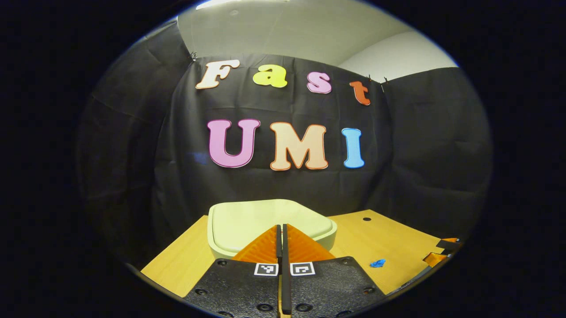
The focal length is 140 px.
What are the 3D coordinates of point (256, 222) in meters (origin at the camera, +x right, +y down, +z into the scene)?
(-0.037, 0.100, 0.180)

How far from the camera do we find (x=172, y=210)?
625 millimetres

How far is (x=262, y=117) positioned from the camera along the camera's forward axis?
2.383 ft

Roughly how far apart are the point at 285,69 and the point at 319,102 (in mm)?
362

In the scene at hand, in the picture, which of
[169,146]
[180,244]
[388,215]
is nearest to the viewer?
[180,244]

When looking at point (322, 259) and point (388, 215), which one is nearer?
point (322, 259)

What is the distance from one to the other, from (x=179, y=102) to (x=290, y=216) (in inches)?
36.47

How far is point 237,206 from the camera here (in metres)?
0.239

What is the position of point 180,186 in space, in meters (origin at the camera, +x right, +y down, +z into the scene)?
(-0.601, 0.169, 0.647)

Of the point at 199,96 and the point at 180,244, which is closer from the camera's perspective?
the point at 180,244

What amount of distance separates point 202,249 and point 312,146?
78.1 cm

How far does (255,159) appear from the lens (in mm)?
718

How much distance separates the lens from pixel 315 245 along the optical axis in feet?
0.323

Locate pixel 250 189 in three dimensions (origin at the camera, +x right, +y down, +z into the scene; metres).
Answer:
(-0.170, 0.172, 0.717)

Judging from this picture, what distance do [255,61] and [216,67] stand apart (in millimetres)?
281

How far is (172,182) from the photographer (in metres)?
0.630

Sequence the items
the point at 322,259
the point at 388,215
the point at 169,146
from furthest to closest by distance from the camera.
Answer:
the point at 388,215
the point at 169,146
the point at 322,259

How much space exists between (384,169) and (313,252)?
1.021 metres

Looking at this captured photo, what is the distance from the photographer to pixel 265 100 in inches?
28.80

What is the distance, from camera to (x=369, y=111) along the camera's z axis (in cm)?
83.6

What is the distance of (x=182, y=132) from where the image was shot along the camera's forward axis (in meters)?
0.647

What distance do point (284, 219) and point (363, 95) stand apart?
3.696 ft
